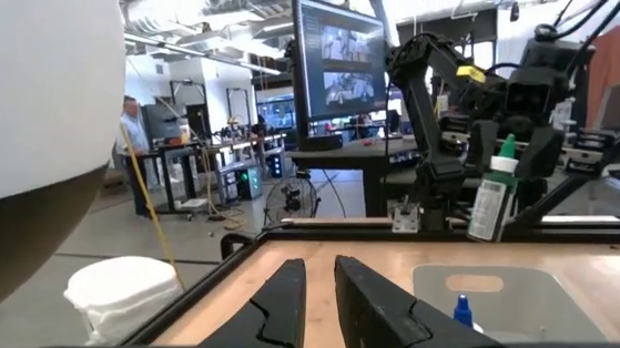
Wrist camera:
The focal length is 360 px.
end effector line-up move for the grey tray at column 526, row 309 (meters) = right: 0.241; down: 0.174
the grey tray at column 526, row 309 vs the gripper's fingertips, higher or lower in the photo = lower
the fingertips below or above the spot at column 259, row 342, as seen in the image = above
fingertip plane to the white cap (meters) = 0.277
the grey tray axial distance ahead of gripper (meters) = 0.213
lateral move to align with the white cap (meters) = right: 0.225
